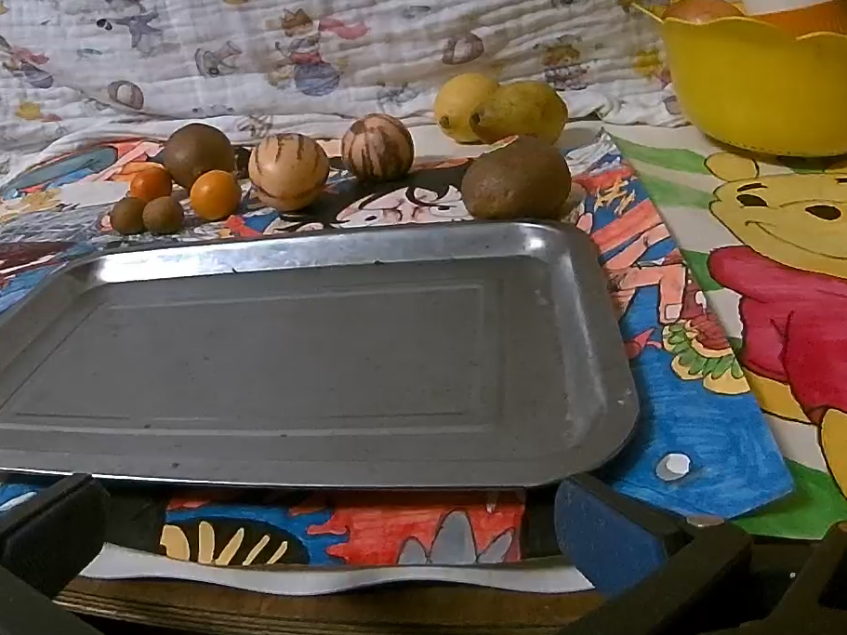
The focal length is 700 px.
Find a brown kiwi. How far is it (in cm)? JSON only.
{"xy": [195, 148], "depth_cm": 52.5}
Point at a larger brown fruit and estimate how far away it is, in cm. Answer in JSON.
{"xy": [526, 177], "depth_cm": 35.9}
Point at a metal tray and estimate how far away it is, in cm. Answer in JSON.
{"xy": [397, 358], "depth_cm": 28.2}
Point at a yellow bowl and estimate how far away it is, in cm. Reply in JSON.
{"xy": [764, 89], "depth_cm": 36.7}
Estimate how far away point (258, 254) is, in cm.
38.5
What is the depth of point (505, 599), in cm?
17.1
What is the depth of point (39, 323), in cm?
36.7
